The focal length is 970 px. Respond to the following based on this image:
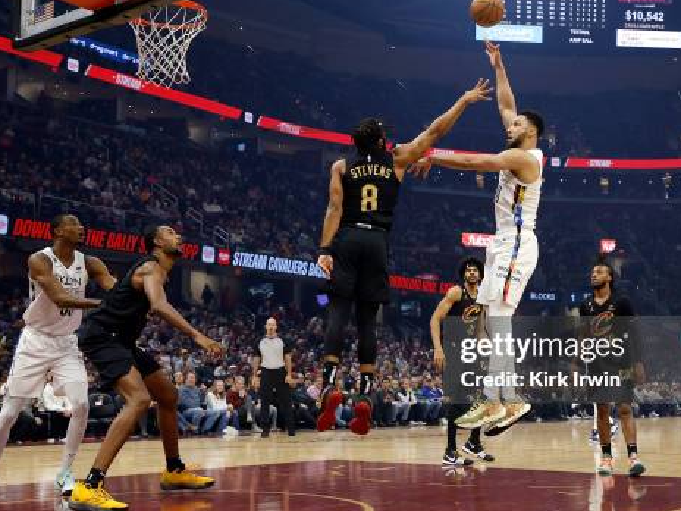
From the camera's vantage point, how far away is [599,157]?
49236 mm

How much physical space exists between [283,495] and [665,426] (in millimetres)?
16637

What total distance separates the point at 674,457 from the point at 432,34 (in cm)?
3619

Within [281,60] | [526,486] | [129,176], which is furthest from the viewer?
[281,60]

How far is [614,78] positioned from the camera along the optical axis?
49.9 metres

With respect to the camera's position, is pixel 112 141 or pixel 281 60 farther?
pixel 281 60

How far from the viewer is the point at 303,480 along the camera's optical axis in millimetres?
9063

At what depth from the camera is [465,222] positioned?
4570 centimetres

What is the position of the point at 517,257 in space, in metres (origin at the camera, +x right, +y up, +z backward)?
(1.47, -0.02, -8.03)

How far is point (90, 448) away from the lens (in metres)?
13.4

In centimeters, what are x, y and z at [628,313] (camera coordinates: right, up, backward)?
(299, -60, -1000)

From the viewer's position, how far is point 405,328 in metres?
38.7

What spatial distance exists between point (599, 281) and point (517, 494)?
2841mm

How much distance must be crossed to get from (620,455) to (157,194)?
67.1 ft

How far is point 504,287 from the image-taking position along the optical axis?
8.03 meters

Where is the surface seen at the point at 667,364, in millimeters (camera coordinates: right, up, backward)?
(13491, -4517, -39809)

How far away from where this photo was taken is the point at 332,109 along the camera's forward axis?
4214 cm

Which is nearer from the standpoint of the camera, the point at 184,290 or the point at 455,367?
the point at 455,367

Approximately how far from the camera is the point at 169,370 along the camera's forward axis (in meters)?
20.7

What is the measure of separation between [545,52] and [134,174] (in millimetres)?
22943

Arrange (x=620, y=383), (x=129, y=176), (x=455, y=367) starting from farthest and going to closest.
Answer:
(x=129, y=176), (x=455, y=367), (x=620, y=383)

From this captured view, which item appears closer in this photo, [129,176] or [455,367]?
[455,367]

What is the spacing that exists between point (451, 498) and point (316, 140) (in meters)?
33.7
